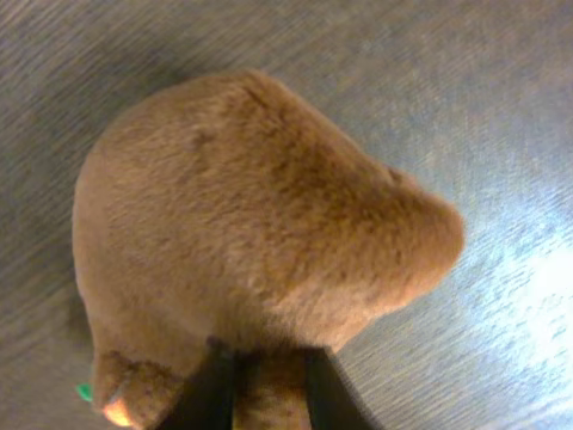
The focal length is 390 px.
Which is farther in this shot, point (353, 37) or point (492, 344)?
point (492, 344)

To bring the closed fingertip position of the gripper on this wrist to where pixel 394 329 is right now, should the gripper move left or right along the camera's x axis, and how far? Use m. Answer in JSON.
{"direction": "right", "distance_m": 0.052}

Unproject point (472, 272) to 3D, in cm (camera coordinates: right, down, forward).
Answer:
(7.5, 2.3, 16.2)

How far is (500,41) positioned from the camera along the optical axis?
0.147 meters

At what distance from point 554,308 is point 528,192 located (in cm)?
5.0

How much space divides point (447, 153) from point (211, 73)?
9.5cm

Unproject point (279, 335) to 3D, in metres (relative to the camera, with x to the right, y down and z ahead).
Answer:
(-0.002, 0.026, 0.085)

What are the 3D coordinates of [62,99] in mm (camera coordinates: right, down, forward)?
(-89, -46, 147)

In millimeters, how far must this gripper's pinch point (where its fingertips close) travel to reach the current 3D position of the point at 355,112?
98

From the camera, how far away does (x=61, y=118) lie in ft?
0.485

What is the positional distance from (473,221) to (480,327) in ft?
0.149

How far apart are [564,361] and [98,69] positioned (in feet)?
0.734

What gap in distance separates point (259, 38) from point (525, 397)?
184 millimetres

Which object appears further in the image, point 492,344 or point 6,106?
point 492,344

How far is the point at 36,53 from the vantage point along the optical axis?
0.471ft

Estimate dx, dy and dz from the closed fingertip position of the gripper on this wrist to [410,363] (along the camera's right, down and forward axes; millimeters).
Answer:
(60, 29, 74)

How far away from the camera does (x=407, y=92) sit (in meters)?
0.149

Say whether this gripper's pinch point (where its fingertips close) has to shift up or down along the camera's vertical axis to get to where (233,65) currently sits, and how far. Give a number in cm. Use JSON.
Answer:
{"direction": "up", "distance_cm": 9.1}

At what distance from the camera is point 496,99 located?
15.0 cm

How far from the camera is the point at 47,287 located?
0.160 m

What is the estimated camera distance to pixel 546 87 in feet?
0.492

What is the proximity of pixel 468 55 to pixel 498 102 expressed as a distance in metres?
0.021

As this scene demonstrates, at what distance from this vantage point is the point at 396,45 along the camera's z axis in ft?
0.479

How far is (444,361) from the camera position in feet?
0.554
